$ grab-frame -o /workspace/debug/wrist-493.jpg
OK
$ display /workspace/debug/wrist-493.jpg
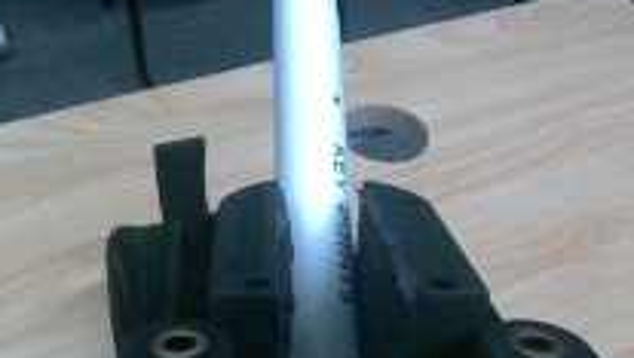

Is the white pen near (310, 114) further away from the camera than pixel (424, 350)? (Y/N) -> Y
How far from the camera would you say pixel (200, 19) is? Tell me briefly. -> Pixel (200, 19) lies at roughly 152.6 cm from the camera.
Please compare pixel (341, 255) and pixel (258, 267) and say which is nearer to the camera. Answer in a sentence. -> Looking at pixel (341, 255) and pixel (258, 267), the camera sits closer to pixel (258, 267).
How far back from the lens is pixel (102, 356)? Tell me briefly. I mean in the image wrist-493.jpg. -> The distance from the camera to pixel (102, 356) is 26.1 cm.
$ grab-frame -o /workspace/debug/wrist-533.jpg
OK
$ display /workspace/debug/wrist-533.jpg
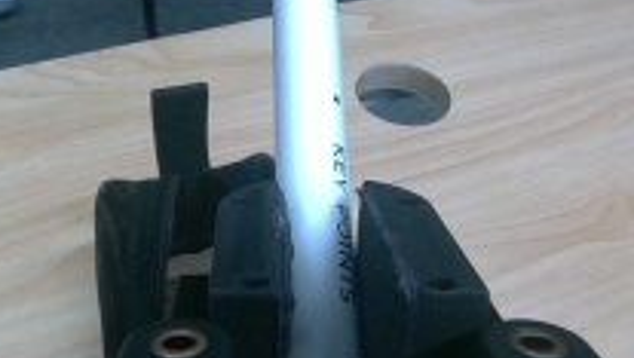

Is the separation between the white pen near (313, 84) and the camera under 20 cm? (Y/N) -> Y
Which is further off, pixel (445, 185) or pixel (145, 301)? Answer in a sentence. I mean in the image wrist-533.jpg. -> Between pixel (145, 301) and pixel (445, 185), the one that lies farther from the camera is pixel (445, 185).
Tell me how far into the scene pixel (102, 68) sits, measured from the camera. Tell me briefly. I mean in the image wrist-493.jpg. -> In camera coordinates, pixel (102, 68) has a depth of 140.1 cm.
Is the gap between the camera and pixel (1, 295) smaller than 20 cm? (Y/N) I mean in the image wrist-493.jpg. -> N
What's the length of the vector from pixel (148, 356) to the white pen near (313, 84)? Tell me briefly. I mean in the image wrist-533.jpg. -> Straight-line distance, pixel (148, 356) to the white pen near (313, 84): 6.2 cm.
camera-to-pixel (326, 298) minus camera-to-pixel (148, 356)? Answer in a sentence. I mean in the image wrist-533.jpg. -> Along the depth axis, pixel (326, 298) lies beyond pixel (148, 356) by 2.9 cm.
